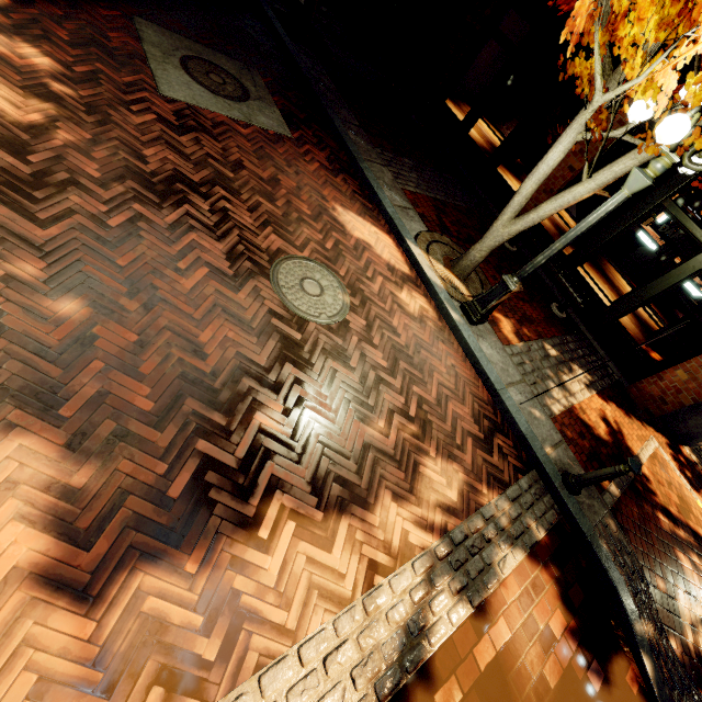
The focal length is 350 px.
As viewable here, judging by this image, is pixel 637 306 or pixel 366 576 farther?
pixel 637 306

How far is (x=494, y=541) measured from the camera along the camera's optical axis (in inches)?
143

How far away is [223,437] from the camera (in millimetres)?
2775

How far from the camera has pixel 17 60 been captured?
3721mm

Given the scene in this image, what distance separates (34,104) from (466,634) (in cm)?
643

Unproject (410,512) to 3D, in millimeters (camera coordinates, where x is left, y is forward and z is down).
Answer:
(-562, 3303, 1522)

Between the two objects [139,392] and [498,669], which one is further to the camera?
[498,669]

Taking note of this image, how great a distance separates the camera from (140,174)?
3.79 metres

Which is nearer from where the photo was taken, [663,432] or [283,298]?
[283,298]

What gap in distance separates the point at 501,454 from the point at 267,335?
326 centimetres

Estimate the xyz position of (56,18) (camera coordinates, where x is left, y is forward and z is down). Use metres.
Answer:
(3.73, 4.44, -4.21)

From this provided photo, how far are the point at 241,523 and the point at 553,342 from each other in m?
6.56

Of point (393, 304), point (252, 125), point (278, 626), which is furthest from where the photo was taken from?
point (252, 125)

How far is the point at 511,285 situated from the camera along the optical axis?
4.98 metres

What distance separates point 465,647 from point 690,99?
537 centimetres

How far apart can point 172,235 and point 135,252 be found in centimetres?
46

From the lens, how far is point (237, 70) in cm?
627

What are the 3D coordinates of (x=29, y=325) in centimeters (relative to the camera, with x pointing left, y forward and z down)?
(228, 248, -18)

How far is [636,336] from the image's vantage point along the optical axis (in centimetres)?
1018

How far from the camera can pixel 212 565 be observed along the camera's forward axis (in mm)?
2303

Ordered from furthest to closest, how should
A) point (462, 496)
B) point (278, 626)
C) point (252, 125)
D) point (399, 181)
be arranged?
1. point (399, 181)
2. point (252, 125)
3. point (462, 496)
4. point (278, 626)

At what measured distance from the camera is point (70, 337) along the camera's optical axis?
258 centimetres

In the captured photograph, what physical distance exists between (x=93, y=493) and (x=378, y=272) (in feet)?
13.7
